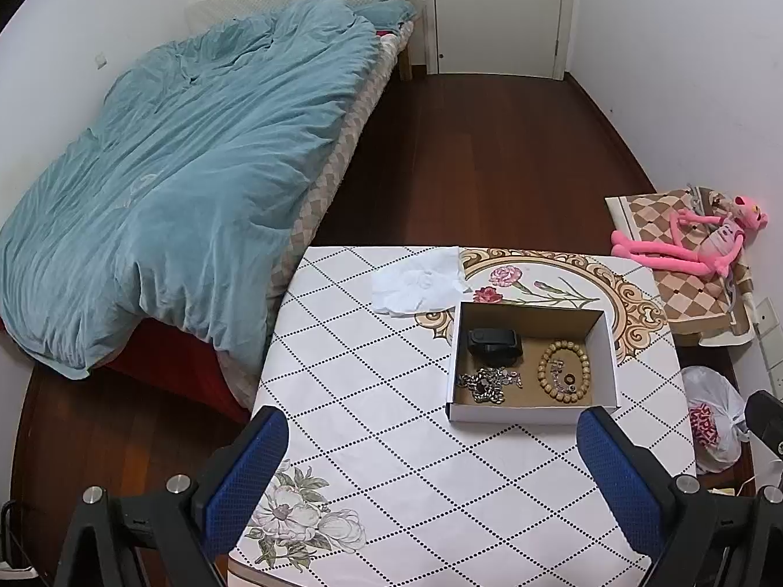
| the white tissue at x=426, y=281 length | 0.132m. |
